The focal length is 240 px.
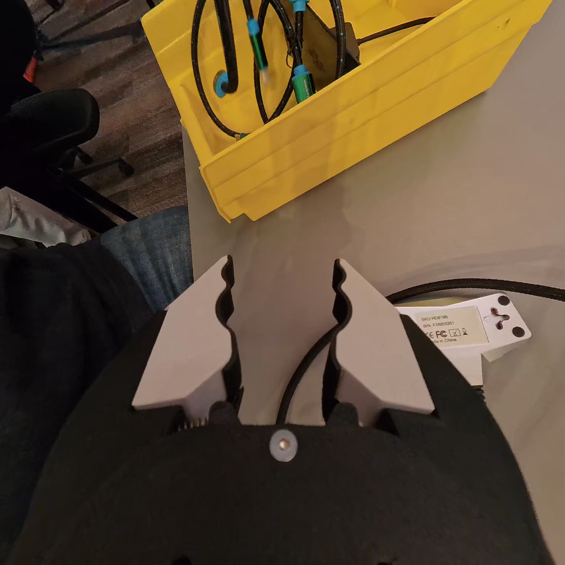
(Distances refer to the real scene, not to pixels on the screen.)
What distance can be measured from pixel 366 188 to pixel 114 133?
1921 millimetres

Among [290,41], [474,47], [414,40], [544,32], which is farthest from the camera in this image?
[544,32]

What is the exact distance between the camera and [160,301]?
0.284 metres

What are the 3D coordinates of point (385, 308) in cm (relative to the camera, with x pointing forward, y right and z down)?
(9.3, 4.0, 1.0)

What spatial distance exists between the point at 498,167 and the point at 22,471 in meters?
0.424

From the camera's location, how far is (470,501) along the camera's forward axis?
4.3cm

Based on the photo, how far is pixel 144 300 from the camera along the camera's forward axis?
0.891ft

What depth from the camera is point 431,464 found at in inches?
1.86

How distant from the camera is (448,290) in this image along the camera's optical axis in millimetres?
195

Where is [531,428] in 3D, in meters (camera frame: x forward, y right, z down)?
(0.162, 0.170, 0.099)

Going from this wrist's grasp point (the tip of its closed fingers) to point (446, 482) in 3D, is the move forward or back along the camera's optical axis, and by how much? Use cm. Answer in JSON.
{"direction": "back", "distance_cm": 10.8}

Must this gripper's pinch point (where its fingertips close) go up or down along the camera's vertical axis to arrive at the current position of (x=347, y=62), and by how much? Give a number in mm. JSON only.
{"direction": "up", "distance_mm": 168}

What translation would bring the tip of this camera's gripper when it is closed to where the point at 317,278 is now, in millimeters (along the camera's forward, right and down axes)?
(75, 33, 11)

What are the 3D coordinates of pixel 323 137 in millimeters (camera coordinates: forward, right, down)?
(190, 33, -116)

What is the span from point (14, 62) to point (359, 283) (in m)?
0.394

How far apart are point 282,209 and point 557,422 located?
0.888ft

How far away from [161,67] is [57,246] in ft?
0.851

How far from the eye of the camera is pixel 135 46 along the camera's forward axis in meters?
1.711

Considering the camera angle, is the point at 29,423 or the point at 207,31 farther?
the point at 207,31

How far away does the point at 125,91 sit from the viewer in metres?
1.597

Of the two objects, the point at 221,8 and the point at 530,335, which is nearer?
the point at 530,335

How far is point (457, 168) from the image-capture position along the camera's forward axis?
0.720 feet

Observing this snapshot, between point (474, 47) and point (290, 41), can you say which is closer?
point (474, 47)

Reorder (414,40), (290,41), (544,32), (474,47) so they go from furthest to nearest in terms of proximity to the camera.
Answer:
(544,32) > (290,41) > (474,47) > (414,40)

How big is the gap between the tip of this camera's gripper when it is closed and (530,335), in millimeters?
175

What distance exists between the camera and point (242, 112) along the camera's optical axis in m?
0.304

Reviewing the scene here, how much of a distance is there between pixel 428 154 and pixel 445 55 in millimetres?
76
